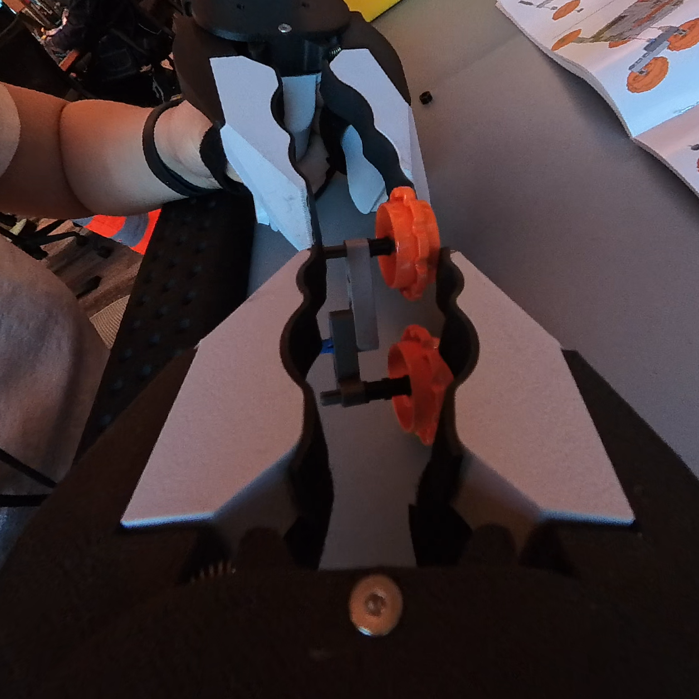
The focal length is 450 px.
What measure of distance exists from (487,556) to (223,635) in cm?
3.2

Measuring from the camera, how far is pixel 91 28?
8.496 ft

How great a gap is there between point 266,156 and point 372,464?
119 millimetres

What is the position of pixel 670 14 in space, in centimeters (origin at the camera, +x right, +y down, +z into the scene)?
(13.5, -14.1, 16.1)

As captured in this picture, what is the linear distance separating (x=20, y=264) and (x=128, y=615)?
1.110 ft

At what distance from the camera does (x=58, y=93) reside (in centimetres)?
223.4

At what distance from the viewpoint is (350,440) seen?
0.18 metres

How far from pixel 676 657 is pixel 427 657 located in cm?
2.6

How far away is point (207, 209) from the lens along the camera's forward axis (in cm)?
31.8

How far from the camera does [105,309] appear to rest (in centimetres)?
60.3

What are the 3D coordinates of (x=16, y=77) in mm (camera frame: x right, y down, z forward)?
(-1542, -1285, 2069)

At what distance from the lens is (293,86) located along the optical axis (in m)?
0.20

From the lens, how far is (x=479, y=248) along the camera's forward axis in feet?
0.61

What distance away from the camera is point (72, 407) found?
1.048 feet

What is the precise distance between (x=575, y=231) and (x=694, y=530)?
5.17 inches

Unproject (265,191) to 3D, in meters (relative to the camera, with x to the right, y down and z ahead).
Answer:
(-0.029, -0.058, 0.158)

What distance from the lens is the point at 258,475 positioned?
0.07m

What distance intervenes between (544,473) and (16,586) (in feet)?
0.23
